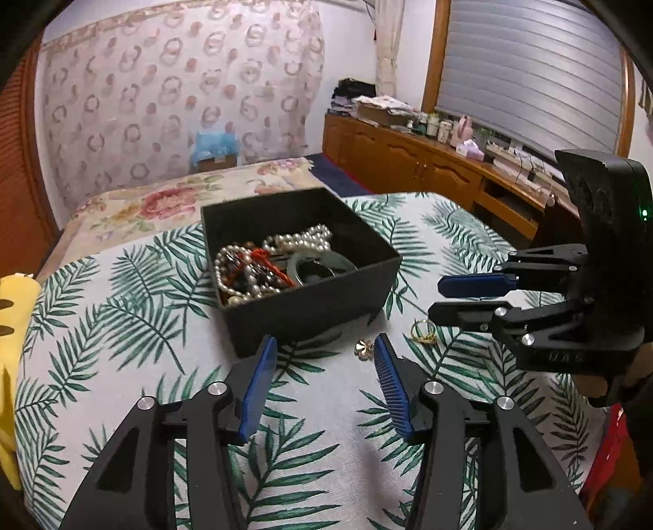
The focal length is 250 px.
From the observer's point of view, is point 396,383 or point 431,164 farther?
point 431,164

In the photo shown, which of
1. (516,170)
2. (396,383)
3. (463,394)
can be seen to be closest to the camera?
(396,383)

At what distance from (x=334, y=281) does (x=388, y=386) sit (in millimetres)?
76

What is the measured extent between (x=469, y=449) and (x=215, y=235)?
0.274 meters

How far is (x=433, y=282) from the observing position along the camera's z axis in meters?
0.247

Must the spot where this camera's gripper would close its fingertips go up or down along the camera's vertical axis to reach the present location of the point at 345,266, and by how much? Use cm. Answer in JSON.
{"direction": "up", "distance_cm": 4.5}

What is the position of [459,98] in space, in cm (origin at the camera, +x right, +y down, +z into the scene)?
(96.1, -129.5, 128.3)

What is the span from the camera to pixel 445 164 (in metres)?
1.185

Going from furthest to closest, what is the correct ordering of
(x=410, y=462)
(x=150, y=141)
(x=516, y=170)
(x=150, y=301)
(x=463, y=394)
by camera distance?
(x=150, y=141) → (x=516, y=170) → (x=150, y=301) → (x=463, y=394) → (x=410, y=462)

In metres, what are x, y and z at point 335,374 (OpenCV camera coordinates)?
(0.006, 0.067, 0.165)

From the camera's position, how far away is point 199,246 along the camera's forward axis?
249 millimetres

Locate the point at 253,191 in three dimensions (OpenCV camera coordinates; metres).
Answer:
(-0.315, -0.372, 1.011)

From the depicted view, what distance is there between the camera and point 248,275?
0.577 ft

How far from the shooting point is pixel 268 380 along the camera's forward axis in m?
0.100

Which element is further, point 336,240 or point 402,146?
point 402,146

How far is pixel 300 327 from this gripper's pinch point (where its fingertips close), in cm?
4.3

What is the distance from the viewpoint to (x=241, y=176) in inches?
44.06

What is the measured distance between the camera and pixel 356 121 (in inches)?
64.90

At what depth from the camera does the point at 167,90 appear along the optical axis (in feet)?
3.721

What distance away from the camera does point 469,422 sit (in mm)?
61

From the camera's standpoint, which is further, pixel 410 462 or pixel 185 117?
pixel 185 117

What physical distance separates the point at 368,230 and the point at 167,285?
18.9 cm

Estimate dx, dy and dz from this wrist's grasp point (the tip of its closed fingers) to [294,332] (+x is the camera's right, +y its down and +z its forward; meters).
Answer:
(-0.022, 0.004, 0.040)

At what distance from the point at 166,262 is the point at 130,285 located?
0.046 meters

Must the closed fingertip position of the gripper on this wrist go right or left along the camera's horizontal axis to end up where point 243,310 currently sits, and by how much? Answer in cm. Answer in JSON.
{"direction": "left", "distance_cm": 4.5}

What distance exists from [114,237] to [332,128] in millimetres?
1892

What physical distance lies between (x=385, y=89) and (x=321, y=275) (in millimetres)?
2128
